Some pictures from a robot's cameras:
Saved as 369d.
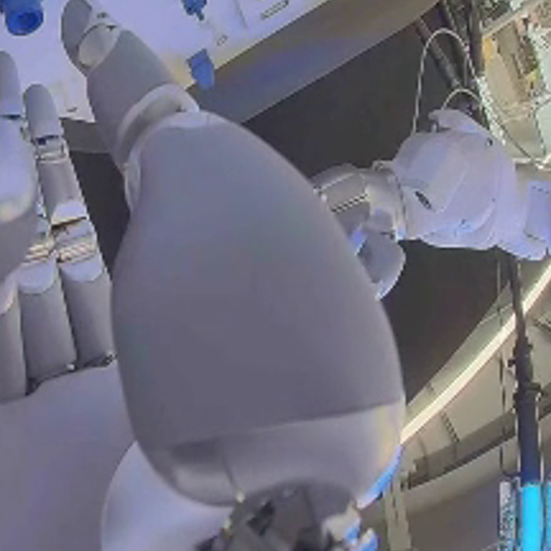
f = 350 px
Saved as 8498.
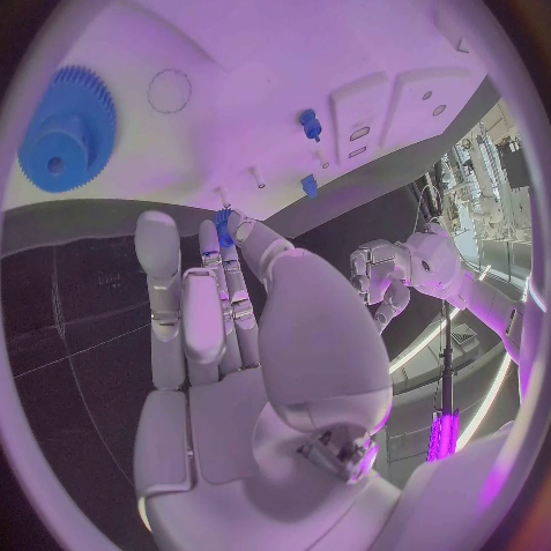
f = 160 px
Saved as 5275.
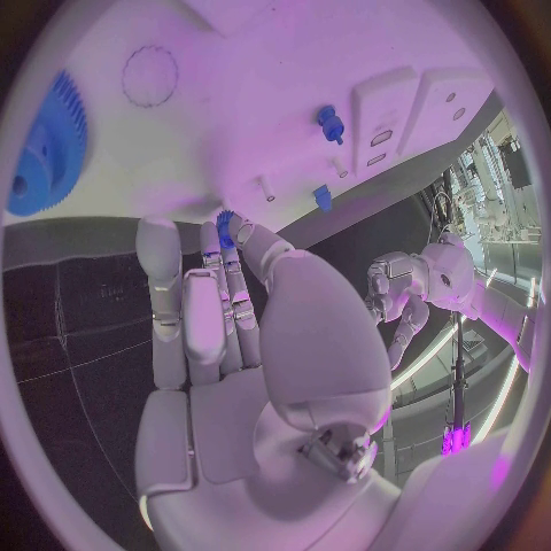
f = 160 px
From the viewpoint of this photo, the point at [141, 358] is 0.462 meters away.
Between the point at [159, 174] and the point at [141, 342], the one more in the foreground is the point at [159, 174].
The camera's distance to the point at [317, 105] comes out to 0.071 meters.
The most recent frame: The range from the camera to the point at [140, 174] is 0.065 meters.
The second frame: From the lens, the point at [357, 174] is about 0.251 meters away.
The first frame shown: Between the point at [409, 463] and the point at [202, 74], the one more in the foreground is the point at [202, 74].
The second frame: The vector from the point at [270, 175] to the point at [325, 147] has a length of 0.072 meters.
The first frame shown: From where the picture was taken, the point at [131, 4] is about 0.147 meters away.
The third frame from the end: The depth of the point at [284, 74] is 0.503 meters.
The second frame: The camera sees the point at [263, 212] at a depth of 0.278 meters.
